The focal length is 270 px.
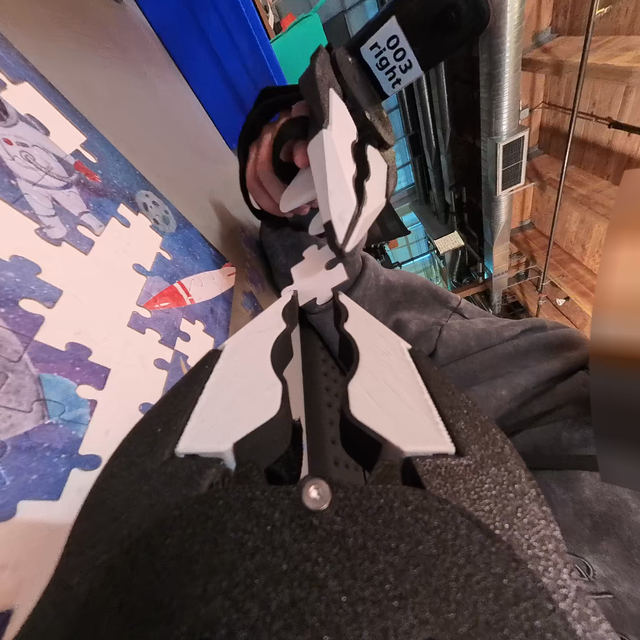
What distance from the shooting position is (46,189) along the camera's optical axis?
0.14 m

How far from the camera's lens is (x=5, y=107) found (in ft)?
0.43

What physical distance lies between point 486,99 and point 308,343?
4258mm

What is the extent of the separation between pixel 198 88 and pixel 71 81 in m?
0.22

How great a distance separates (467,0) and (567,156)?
153.10 inches

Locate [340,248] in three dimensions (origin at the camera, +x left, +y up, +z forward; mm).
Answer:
(-11, 37, 138)

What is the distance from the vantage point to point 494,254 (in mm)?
4417

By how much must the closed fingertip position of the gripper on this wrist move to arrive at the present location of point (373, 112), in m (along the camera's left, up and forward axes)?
(-0.038, 0.133, 0.038)

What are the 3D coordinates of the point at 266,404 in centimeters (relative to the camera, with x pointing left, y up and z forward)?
(1.5, -2.3, 7.4)

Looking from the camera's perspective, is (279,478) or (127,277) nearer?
(127,277)

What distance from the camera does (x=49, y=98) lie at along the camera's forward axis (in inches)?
6.10

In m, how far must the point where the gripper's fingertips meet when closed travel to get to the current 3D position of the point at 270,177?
0.13

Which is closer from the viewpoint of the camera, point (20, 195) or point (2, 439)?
point (2, 439)

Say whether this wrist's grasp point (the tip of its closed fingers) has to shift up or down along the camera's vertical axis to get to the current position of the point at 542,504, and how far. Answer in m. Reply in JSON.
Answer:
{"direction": "down", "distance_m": 0.052}

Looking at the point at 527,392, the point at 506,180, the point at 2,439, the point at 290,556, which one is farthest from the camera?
the point at 506,180

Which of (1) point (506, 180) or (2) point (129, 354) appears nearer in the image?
(2) point (129, 354)

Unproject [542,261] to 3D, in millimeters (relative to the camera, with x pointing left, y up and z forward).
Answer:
(-3424, 899, 4125)

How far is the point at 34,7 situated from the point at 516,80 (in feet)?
13.91

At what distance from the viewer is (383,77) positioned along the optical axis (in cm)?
19.9

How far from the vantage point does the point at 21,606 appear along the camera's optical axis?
0.273ft

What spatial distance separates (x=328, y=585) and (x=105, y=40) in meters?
0.37

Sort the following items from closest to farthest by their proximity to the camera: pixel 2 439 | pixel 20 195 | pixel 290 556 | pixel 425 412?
pixel 290 556, pixel 425 412, pixel 2 439, pixel 20 195

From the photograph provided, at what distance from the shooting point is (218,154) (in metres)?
0.35

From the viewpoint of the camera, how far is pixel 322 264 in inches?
6.03

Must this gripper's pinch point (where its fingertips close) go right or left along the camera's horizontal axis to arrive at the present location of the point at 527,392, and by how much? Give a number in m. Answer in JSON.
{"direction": "right", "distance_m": 0.276}

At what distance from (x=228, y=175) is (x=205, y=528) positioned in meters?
0.40

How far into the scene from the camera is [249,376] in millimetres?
83
